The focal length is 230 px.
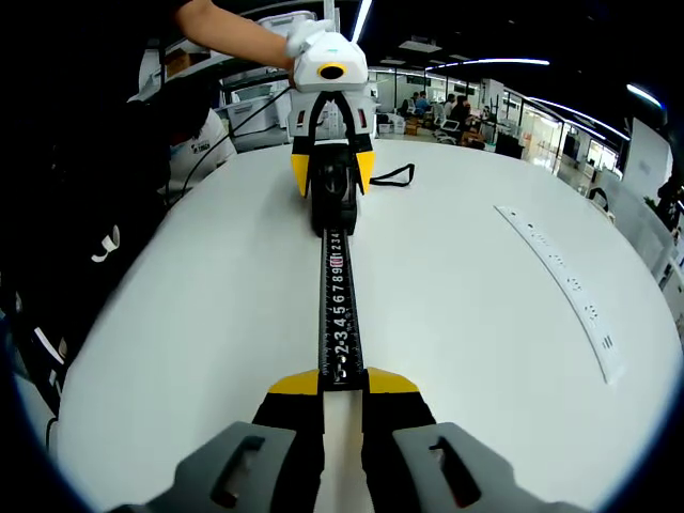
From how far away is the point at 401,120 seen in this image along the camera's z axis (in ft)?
12.672

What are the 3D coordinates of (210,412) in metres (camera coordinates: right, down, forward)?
(-0.085, 0.093, 0.100)

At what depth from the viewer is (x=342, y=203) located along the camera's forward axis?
206 mm

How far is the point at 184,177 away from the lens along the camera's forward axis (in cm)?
69.0

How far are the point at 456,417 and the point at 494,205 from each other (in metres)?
0.308

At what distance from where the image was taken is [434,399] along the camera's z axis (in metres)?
0.108

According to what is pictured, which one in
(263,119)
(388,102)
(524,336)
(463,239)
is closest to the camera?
(524,336)

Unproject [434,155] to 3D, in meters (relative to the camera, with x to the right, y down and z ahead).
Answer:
(0.221, -0.270, 0.488)

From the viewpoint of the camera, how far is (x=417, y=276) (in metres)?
0.184

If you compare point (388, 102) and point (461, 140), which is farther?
point (388, 102)

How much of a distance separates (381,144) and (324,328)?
0.568 m

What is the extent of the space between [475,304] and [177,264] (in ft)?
0.984

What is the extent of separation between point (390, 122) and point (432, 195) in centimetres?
468.9

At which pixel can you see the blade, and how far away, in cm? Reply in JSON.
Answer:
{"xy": [340, 315], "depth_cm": 14.6}

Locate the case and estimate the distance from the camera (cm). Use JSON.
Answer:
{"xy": [333, 189], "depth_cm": 19.7}

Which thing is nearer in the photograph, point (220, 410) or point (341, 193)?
point (220, 410)

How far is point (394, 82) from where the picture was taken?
4.226 meters

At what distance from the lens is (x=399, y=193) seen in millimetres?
304

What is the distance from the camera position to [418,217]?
0.255 metres
